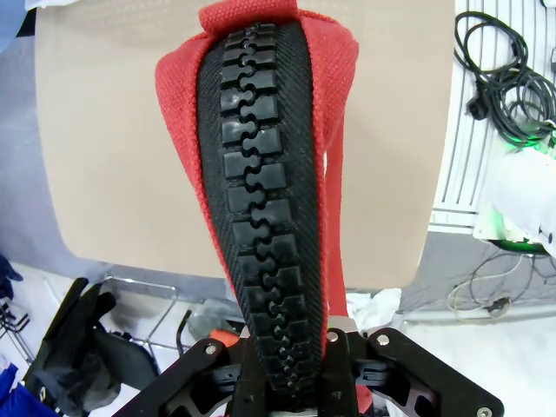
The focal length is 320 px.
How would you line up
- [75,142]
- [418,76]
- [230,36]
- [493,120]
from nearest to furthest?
1. [230,36]
2. [418,76]
3. [75,142]
4. [493,120]

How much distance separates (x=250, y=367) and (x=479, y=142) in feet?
1.791

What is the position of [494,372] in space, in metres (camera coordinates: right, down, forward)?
(1.065, 0.786, 1.160)

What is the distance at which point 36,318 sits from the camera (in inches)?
83.80

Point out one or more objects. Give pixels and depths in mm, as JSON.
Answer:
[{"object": "pouch", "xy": [265, 174], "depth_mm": 63}]

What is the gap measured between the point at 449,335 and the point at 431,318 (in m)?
0.145

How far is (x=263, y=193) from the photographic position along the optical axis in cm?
6.4

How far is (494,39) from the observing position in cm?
38.6

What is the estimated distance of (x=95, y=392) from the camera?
1.429m

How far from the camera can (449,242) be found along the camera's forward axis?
4.342 feet

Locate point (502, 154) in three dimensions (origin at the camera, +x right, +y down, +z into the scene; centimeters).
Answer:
(39.6, -10.6, 45.6)

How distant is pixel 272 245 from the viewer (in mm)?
67

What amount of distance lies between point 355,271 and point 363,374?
0.351 meters

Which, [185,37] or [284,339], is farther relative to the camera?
[185,37]

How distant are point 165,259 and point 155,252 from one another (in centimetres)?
2.0

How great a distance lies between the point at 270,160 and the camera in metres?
0.064

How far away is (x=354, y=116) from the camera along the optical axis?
35.1cm

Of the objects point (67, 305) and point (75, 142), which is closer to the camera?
point (75, 142)
